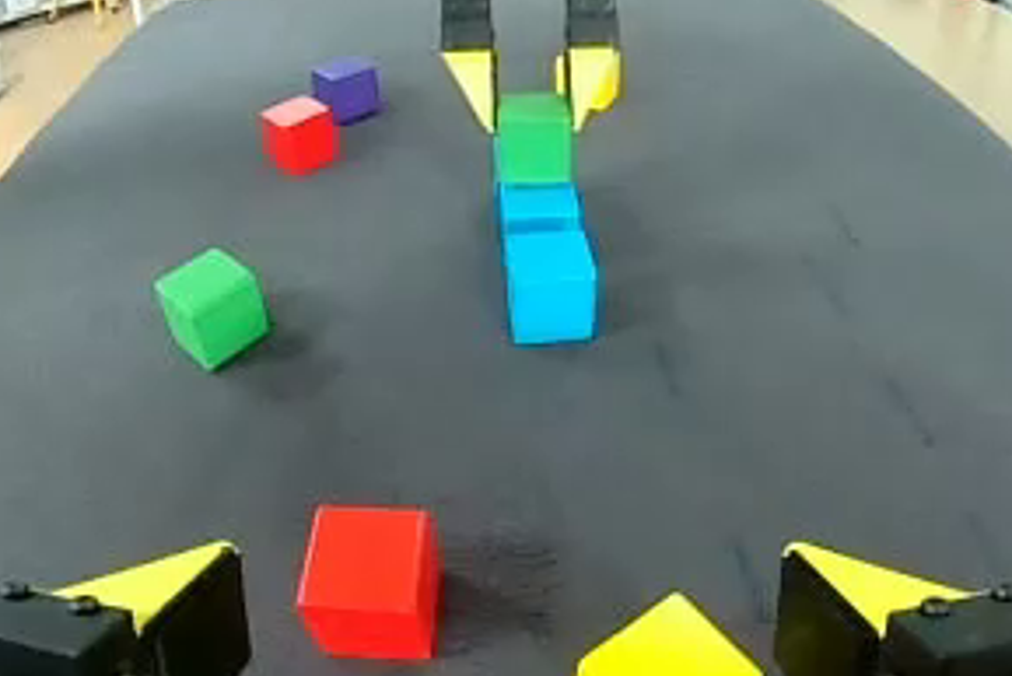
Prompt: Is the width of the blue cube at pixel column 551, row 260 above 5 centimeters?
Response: no

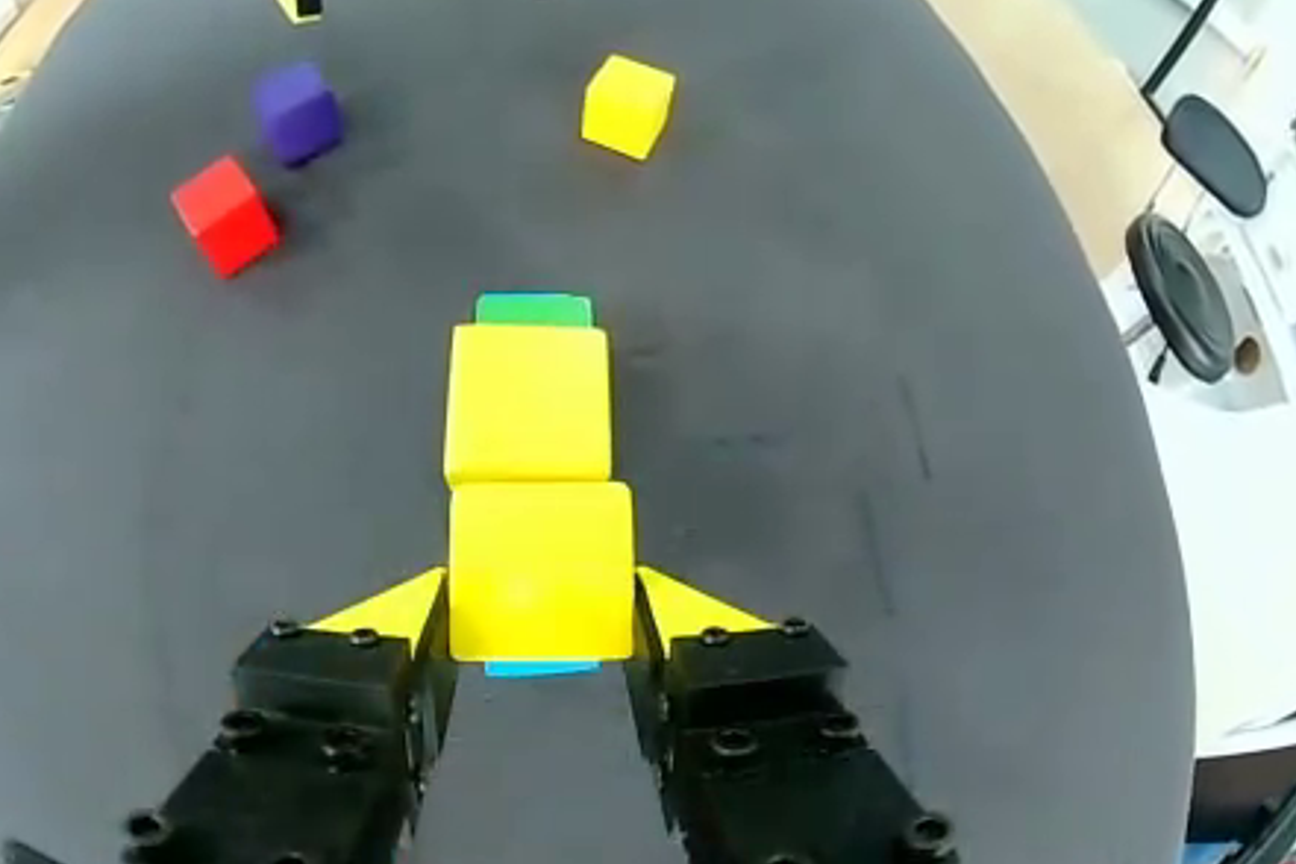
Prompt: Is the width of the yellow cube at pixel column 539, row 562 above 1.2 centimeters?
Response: yes

